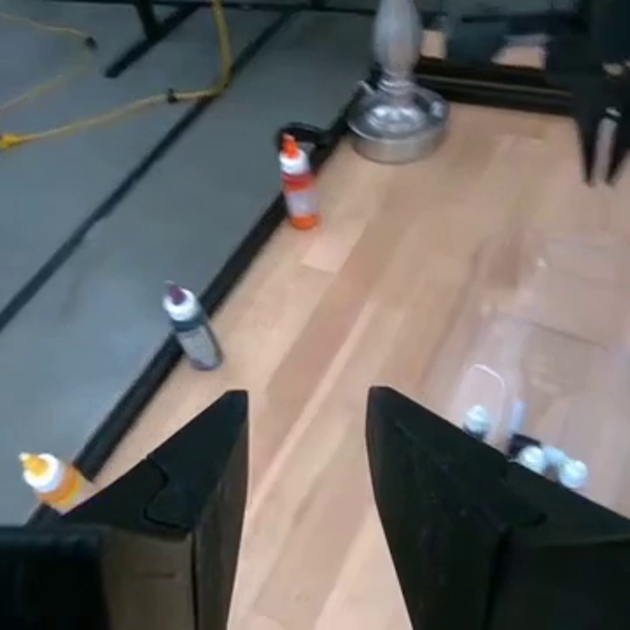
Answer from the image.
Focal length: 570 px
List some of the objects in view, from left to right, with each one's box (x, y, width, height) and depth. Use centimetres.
yellow glue bottle: [19, 453, 72, 60]; 44.3 cm
orange bottle: [280, 135, 38, 94]; 62.9 cm
silver metal lamp base: [348, 86, 100, 78]; 72.1 cm
small white-capped vial: [462, 404, 30, 35]; 46.3 cm
small white-capped vial: [516, 446, 30, 28]; 42.9 cm
small white-capped vial: [558, 458, 30, 32]; 42.2 cm

